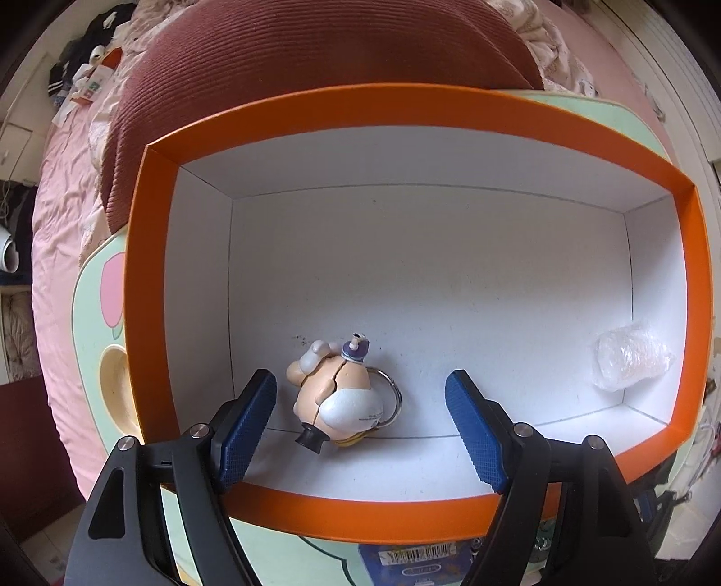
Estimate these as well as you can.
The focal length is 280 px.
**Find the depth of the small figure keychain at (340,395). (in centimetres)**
10.2 cm

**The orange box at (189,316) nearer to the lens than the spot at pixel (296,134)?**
no

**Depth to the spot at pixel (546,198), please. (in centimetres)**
11.4 cm

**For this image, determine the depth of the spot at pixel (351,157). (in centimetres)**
10.2 cm

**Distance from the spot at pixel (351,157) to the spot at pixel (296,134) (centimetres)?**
2.6 cm

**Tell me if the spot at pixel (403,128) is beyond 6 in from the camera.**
no

